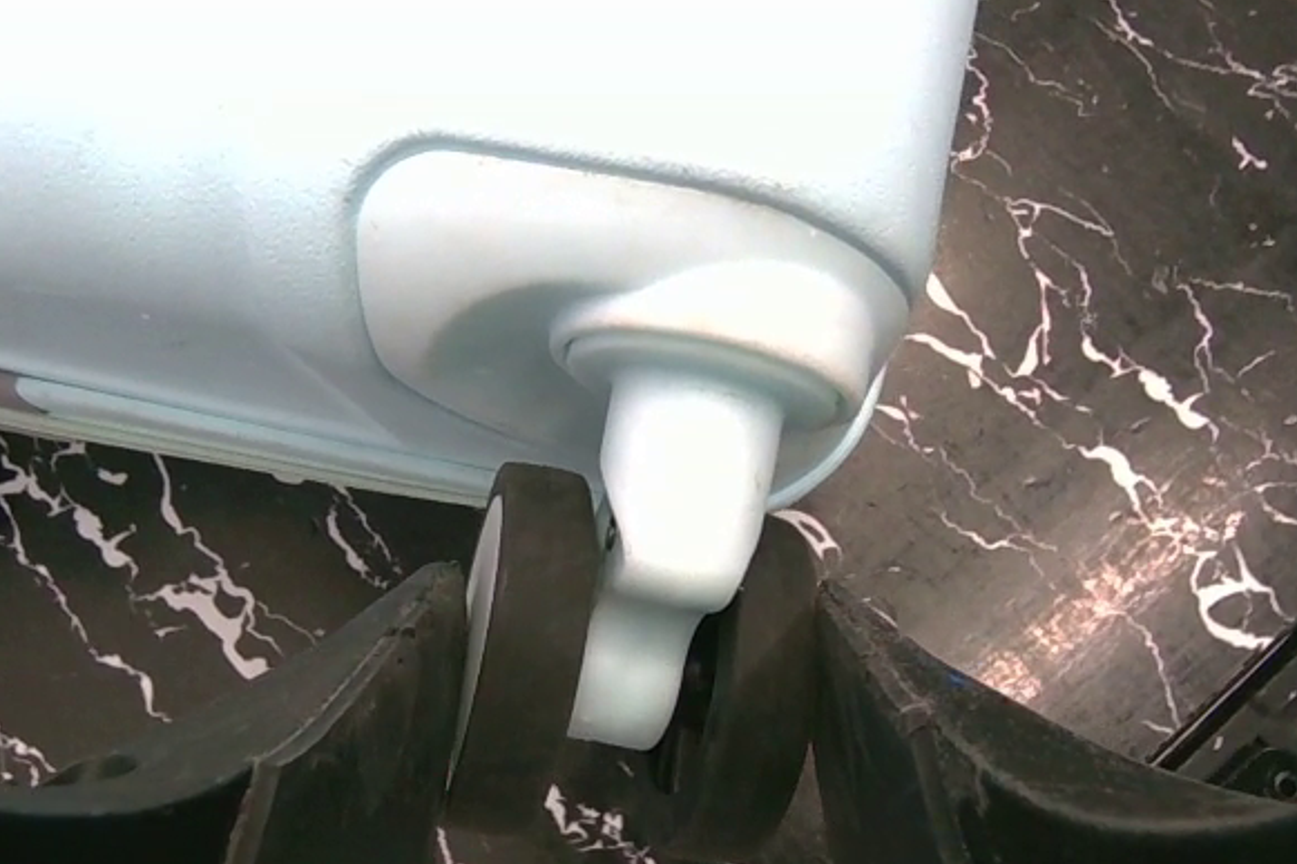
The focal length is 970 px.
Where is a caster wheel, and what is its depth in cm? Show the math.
Pixel: (532, 621)
Endpoints: (481, 828), (557, 473)
Span in the image = sqrt((557 - 481)^2 + (828 - 473)^2) = 363 px
Actual span: about 4.9 cm
Depth = focal length * actual span / span in the image = 970 * 4.9 / 363 = 13.1 cm
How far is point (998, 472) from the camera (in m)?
0.347
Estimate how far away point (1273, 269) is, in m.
0.357
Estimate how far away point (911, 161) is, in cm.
11.5
